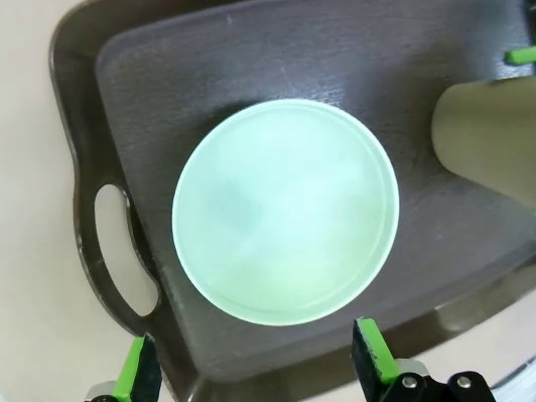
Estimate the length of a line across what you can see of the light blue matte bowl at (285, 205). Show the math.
Real size: about 12.4 cm
Opposite edges: (285, 100), (285, 324)
Apparent size = 324 - 100 = 224 px
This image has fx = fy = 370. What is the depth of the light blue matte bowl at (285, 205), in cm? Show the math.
Depth = focal length * real size / apparent size = 370 * 12.4 / 224 = 20.5 cm
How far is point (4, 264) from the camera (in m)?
0.202
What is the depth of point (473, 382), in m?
0.082
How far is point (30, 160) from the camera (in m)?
0.190
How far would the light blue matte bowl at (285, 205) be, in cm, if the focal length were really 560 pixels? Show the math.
Depth = focal length * real size / apparent size = 560 * 12.4 / 224 = 31.0 cm
